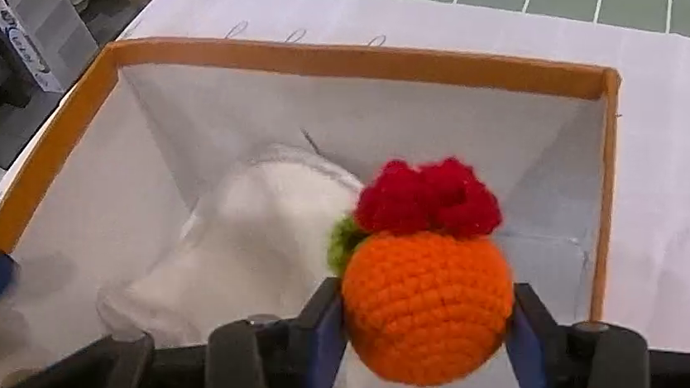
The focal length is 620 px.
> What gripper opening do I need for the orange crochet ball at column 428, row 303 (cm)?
3.2 cm
